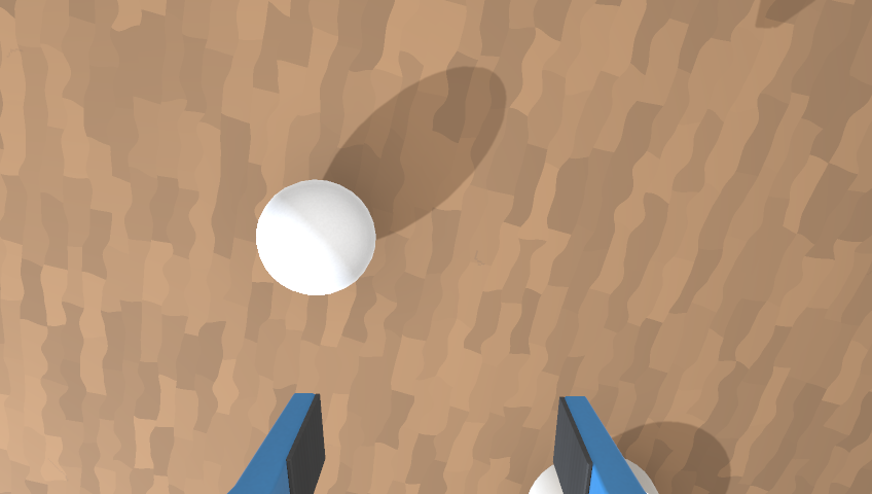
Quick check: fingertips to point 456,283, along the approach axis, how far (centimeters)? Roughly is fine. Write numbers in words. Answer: Nine centimetres
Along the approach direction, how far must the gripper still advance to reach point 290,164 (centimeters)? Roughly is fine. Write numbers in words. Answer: Nine centimetres
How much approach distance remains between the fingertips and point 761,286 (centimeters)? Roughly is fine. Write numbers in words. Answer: Eight centimetres
